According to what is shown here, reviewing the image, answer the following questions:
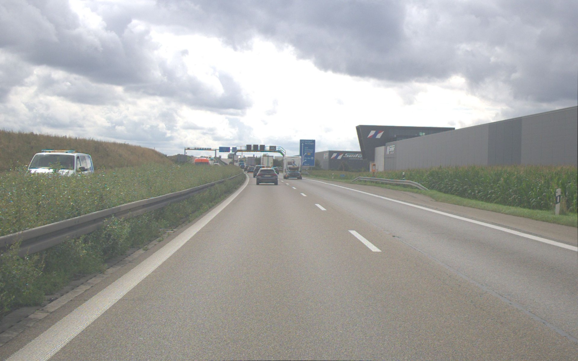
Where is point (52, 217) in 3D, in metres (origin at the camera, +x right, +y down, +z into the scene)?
(-3.08, 0.52, 13.54)

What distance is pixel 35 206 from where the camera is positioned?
519 inches

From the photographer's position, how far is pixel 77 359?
27.3 ft

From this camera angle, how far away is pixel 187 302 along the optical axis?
38.7 feet

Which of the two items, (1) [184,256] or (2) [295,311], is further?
(1) [184,256]

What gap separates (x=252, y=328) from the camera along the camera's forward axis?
32.4 feet

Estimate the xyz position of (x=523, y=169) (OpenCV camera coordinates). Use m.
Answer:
(12.99, -0.39, 56.57)

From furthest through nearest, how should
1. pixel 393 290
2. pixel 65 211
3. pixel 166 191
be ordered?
pixel 166 191 → pixel 65 211 → pixel 393 290

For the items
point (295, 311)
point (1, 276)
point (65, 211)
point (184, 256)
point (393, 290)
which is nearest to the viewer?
point (1, 276)

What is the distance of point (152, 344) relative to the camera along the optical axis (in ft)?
29.1

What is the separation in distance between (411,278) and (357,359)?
6.10 meters

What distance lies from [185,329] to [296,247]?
32.1 ft

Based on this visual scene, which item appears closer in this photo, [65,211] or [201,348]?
[201,348]

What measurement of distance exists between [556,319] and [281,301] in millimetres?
3123

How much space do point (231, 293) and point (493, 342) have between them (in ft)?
14.1

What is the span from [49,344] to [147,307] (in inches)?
96.0

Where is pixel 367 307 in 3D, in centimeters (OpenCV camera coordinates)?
(88, 143, 1134)

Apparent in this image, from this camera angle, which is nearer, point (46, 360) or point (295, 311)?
point (46, 360)

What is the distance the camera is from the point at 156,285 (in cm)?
1336

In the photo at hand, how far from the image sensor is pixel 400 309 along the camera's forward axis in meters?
11.3

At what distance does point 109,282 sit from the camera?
45.4 ft

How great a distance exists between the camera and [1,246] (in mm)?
10157

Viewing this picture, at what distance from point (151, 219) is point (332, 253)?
5.37 meters
